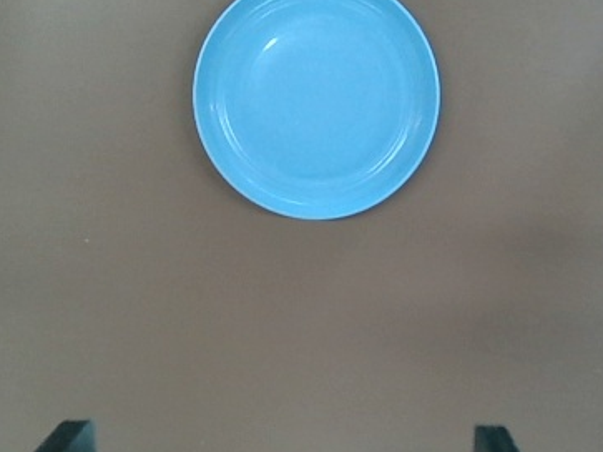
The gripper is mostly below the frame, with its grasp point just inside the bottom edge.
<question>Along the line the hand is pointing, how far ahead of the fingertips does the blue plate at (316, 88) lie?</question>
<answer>15.2 inches.</answer>
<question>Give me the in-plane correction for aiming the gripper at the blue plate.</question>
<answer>Right by 0.0 inches and up by 4.5 inches.</answer>
